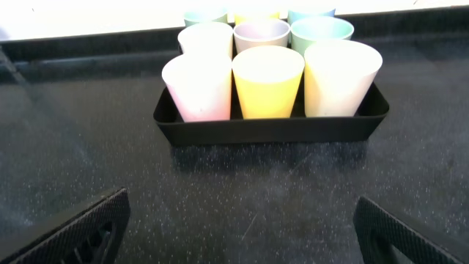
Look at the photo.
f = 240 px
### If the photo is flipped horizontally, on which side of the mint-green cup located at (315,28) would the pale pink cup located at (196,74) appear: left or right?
Right

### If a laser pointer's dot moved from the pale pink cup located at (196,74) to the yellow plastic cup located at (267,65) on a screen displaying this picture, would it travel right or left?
Right

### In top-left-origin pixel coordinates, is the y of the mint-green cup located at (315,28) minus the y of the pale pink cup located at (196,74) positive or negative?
Negative

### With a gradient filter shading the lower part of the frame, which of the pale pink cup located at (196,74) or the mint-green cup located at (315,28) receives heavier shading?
The pale pink cup

